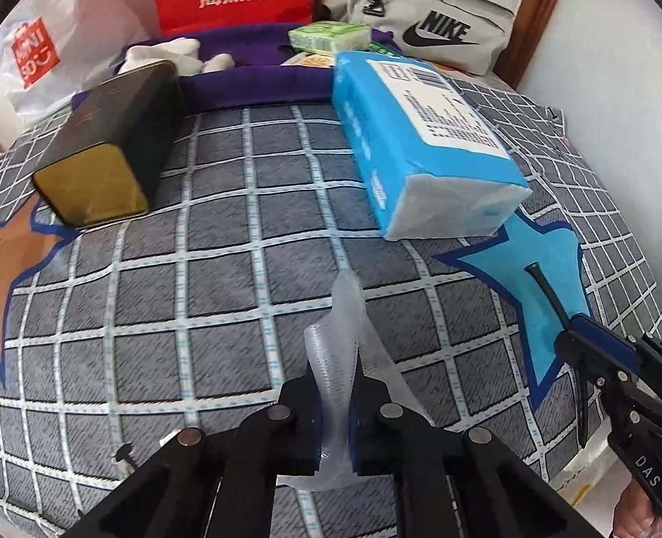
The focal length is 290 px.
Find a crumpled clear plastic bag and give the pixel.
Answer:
(346, 295)

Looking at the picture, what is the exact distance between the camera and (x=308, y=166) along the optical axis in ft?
0.610

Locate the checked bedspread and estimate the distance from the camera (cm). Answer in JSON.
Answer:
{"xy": [173, 313], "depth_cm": 12.6}

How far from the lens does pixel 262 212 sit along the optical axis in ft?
0.533

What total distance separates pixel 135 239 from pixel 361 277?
0.443 ft

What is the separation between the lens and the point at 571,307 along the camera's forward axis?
0.153 metres

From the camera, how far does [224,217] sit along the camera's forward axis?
0.157 m

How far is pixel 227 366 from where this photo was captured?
0.118m

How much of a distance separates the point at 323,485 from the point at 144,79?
263 mm

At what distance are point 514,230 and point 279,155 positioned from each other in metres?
0.181

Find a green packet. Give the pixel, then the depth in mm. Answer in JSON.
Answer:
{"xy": [329, 36], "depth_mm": 208}

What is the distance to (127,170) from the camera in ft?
0.399

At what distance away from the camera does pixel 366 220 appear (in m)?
0.169

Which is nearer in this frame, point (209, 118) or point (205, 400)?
point (205, 400)

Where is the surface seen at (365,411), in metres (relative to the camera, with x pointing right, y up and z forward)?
(0.010, -0.042, 0.078)

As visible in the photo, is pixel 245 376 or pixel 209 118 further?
pixel 209 118

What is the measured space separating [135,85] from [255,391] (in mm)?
207

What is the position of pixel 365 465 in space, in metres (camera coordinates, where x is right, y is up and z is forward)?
(0.009, -0.051, 0.061)

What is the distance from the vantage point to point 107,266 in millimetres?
132
